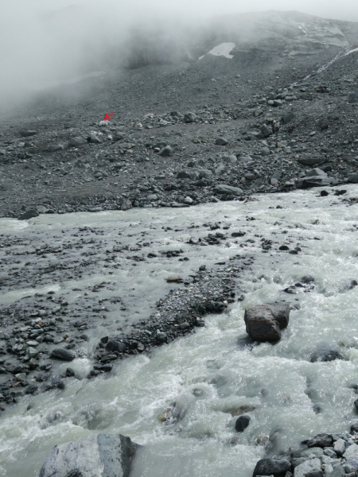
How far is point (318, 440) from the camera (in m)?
5.41
